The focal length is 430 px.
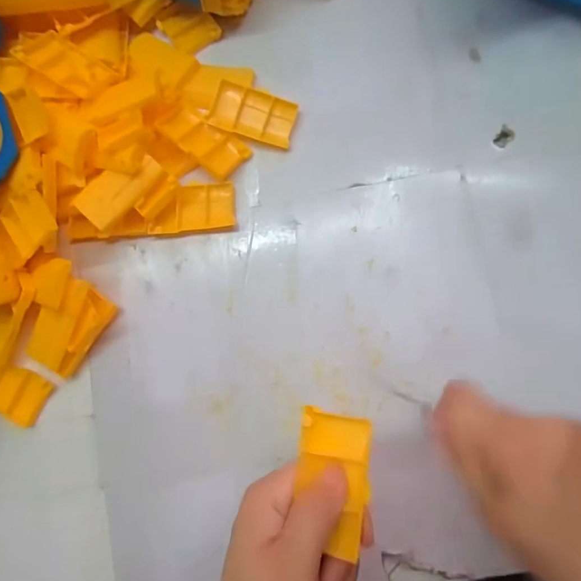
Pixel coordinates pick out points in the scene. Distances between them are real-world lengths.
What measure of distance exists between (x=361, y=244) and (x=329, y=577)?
0.646ft

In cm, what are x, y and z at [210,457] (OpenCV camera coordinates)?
(-5.7, 11.8, 31.0)

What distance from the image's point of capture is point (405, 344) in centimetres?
29.6

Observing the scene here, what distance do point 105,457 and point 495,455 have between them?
10.11 inches

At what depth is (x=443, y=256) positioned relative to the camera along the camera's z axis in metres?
0.30

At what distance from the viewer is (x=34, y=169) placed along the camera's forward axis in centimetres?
29.7

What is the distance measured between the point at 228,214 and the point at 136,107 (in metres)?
0.10

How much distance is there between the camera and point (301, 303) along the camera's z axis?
31.0cm

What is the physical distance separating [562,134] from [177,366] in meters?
0.32

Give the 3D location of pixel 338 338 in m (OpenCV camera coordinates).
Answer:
(0.034, 0.034, 0.304)

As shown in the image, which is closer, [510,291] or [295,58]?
[510,291]

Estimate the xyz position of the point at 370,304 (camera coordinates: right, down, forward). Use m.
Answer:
(0.056, 0.010, 0.303)

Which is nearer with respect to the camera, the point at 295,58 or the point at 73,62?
the point at 73,62

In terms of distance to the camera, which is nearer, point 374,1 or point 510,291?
point 510,291

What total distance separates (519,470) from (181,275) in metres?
0.24

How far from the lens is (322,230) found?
0.31m

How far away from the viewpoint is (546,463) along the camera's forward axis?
0.635 feet

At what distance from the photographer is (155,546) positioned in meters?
0.30

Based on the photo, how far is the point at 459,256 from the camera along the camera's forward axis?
0.975ft

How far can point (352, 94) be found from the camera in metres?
0.32

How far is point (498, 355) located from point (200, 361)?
20.7cm
